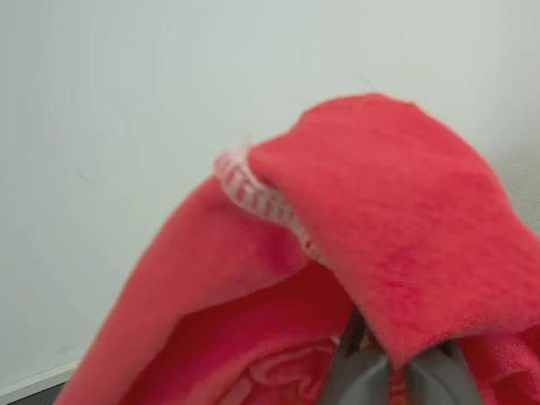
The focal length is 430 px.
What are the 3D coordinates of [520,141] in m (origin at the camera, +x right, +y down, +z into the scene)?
(0.591, -0.155, 0.945)

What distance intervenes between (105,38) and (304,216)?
574 mm

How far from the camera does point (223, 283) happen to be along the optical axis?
0.100m

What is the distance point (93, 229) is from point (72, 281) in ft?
0.299

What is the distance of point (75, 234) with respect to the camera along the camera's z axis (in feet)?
2.252

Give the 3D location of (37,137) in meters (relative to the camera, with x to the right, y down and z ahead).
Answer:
(-0.274, -0.075, 0.618)

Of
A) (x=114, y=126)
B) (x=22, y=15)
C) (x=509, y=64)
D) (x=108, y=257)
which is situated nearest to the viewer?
(x=22, y=15)

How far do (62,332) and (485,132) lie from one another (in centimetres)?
87.9

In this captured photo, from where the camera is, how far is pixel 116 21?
23.29 inches

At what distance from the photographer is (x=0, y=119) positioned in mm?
597

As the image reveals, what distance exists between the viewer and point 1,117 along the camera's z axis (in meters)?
0.596

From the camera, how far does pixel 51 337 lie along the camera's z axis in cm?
74.3

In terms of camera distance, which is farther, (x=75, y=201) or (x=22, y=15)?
(x=75, y=201)

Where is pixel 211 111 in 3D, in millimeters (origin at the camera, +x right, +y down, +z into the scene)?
(-77, -127, 676)

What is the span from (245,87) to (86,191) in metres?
0.260

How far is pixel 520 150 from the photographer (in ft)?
3.140

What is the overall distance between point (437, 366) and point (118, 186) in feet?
2.134

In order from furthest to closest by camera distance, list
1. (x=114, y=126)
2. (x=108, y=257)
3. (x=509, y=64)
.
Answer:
1. (x=509, y=64)
2. (x=108, y=257)
3. (x=114, y=126)

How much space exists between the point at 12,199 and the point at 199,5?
1.116ft

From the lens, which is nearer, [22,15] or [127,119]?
[22,15]

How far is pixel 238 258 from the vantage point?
99 mm

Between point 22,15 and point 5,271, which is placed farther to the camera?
point 5,271

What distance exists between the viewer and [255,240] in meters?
0.099
